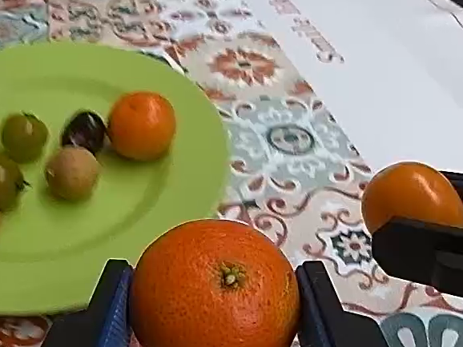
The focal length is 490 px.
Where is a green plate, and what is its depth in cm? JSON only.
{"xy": [48, 253], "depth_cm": 22.7}
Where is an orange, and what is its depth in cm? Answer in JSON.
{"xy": [212, 289], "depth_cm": 9.8}
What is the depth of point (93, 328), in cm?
9.0
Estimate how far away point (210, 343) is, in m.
0.095
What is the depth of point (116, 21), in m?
0.420
